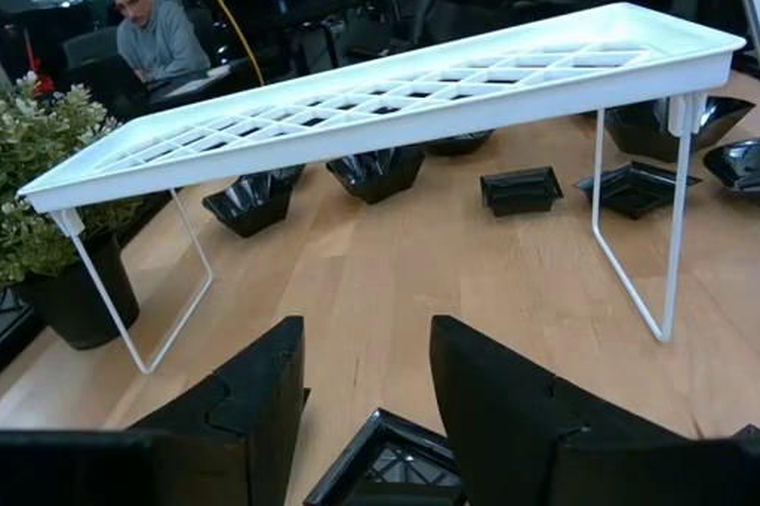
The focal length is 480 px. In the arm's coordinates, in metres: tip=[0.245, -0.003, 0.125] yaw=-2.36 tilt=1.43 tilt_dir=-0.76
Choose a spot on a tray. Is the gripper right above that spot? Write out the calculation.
Tray: pixel (751, 163)
Spot straight below the gripper: below the picture
Gap right in the picture ≈ 0.278 m
Gap up in the picture ≈ 0.240 m
Picture right, in the arm's axes = (cos(yaw), sin(yaw)) = (cos(-2.36), sin(-2.36)) = (-0.710, -0.704)
Picture up, in the arm's axes = (-sin(yaw), cos(yaw)) = (0.704, -0.710)
Move = gap right × picture right + gap up × picture up = 0.278 × (-0.710, -0.704) + 0.240 × (0.704, -0.710) = (-0.028, -0.366) m
Target = tip + move = (0.245, -0.003) + (-0.028, -0.366) = (0.217, -0.369) m
Distance to move = √((-0.028)² + (-0.366)²) = 0.367 m
Lined up (within 0.02 m)? 0.367 ≥ 0.02, so no
